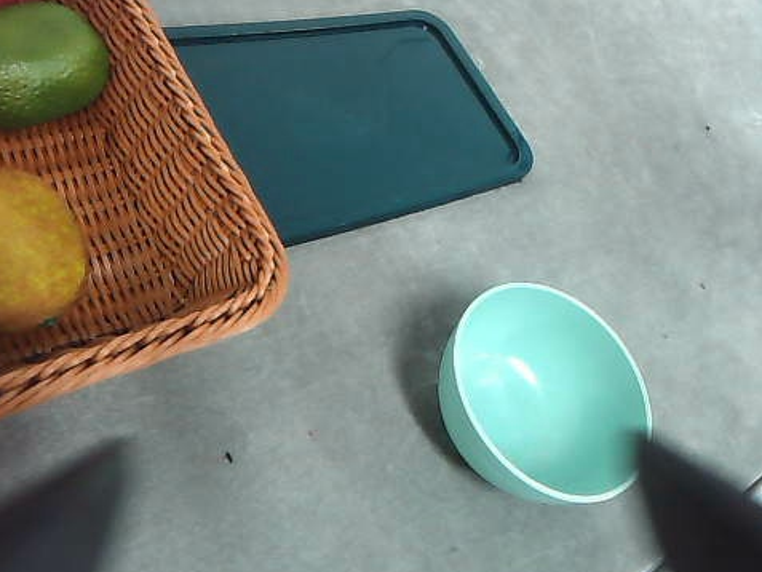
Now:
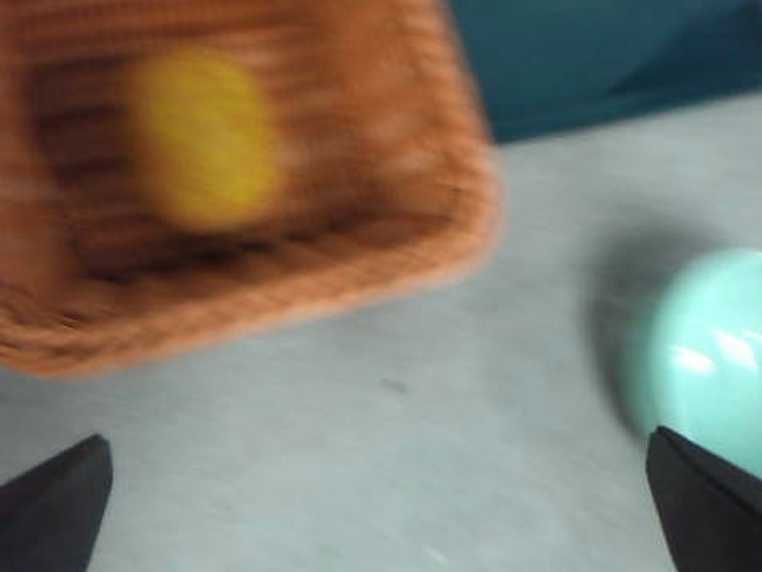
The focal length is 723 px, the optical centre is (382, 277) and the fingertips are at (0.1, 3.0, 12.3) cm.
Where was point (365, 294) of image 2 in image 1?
[165, 345]
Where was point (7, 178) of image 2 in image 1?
out of view
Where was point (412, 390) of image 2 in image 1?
[244, 458]
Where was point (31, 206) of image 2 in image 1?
out of view
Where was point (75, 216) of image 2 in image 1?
out of view
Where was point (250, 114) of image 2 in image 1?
[57, 219]
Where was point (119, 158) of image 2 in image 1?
out of view
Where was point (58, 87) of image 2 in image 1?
out of view
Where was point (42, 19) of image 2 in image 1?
out of view
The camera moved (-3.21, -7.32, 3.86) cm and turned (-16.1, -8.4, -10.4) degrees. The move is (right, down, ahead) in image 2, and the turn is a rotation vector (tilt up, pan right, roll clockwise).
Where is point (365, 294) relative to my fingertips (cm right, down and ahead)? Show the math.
In image 1: (165, 345)
Lens distortion: small
With the camera's turn undone = (165, 345) rotated by (16.1, 8.4, 10.4) degrees = (283, 111)
Parallax in y = 111 - 294 = -183 px
Pixels from centre = 111 - 277 = -166 px
Depth = (focal length · move down - pixels from centre · move ahead) / parallax = (723 · (-7.32) - (-166) · 3.86) / (-183) = (-5292.36 - (-640.76)) / (-183) = -4651.6 / (-183) = 25.4 cm
Right of the camera = (x - centre x) · depth / focal length = (365 - 382) · 25.4 / 723 = -0.6 cm
Down from the camera = (y - centre y) · depth / focal length = (294 - 277) · 25.4 / 723 = 0.6 cm
Offset = (right, down, depth) - fingertips = (-0.6, 0.6, 25.4) - (0.1, 3.0, 12.3) = (-0.7, -2.4, 13.1) cm
Between the fingers? no
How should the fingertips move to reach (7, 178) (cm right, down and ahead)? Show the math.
In image 1: out of view, so can't triangulate
Estimated depth ≈ 26.4 cm
Right of the camera = (x - centre x) · depth / focal length = (7 - 382) · 26.4 / 723 = -13.7 cm
Down from the camera = (y - centre y) · depth / focal length = (178 - 277) · 26.4 / 723 = -3.6 cm
Offset = (right, down, depth) - fingertips = (-13.7, -3.6, 26.4) - (0.1, 3.0, 12.3) = (-13.8, -6.6, 14.1) cm
Between the fingers? no
